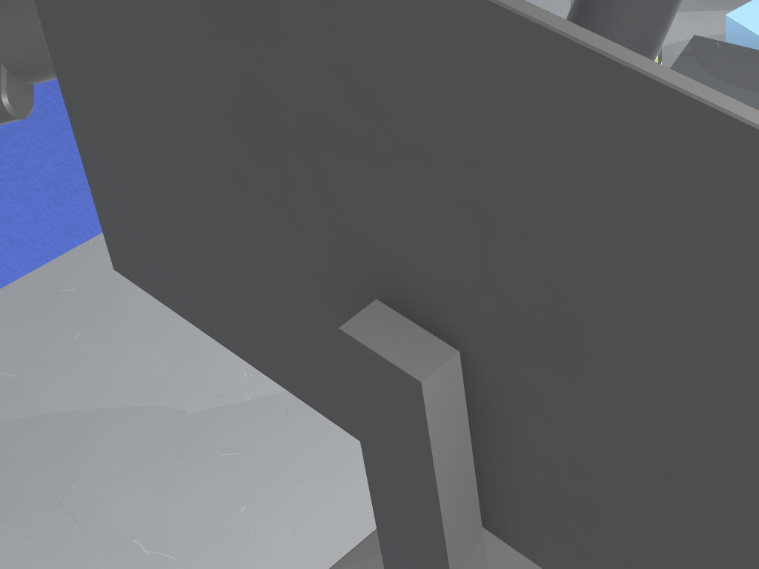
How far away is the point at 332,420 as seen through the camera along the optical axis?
40.63 inches

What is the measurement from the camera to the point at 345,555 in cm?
114.6

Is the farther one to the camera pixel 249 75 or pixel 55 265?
pixel 55 265

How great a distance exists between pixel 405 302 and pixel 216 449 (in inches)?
14.62

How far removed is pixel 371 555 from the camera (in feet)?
3.75

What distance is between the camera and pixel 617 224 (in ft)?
2.40

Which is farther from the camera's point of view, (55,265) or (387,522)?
(55,265)

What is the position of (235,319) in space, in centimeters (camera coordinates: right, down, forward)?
(-7.9, 1.9, 105.2)

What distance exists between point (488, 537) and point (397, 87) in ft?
1.39

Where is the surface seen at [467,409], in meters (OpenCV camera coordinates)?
(0.042, 0.059, 0.909)

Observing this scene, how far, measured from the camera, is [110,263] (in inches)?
54.15

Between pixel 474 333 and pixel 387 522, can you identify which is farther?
pixel 387 522

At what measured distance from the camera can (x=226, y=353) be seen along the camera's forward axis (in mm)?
1295

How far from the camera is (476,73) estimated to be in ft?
2.44

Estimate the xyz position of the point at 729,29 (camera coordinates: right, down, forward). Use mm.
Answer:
(262, -191, 1434)

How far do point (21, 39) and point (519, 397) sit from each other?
464 mm

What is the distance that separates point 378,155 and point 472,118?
0.267 feet

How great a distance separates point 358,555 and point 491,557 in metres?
0.08

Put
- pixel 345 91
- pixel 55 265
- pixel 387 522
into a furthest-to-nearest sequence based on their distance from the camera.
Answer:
pixel 55 265 → pixel 387 522 → pixel 345 91

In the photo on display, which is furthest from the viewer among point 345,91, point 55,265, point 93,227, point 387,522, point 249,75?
point 93,227

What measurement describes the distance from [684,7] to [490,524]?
675 mm

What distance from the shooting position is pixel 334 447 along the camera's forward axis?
4.009 feet

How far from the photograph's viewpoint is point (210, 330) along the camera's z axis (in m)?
1.09
